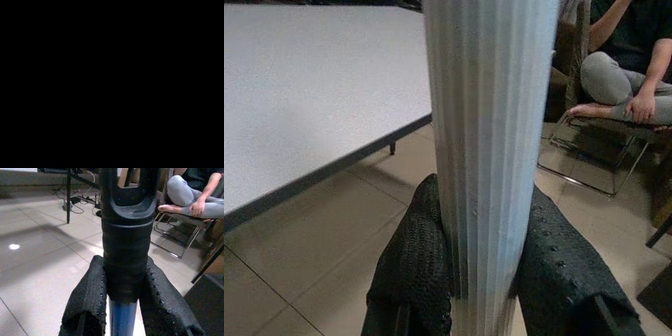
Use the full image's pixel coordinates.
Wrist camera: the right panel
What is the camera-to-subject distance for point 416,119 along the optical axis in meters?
0.38

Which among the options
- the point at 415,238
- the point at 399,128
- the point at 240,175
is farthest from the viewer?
the point at 399,128

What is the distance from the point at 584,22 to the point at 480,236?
56.55 inches

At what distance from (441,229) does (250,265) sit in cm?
106.2

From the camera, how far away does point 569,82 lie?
4.452 feet

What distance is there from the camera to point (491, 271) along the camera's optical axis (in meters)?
0.07

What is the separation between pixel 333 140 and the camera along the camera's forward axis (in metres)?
0.31

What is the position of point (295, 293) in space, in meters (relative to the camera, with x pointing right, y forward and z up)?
(-0.459, 0.841, -0.370)

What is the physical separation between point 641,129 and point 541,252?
4.825 feet

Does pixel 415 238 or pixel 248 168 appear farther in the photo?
pixel 248 168

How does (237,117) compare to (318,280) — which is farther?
(318,280)

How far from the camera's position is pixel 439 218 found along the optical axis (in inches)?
2.79

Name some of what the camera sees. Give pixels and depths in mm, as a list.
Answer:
- seated person (627, 78): 1234 mm

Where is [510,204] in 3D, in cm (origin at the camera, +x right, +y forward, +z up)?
(1.3, 6.0, -0.7)

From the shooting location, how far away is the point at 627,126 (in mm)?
1290

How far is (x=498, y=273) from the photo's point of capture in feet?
0.23

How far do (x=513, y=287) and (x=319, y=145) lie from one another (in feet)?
0.91

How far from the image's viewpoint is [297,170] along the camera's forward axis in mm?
262
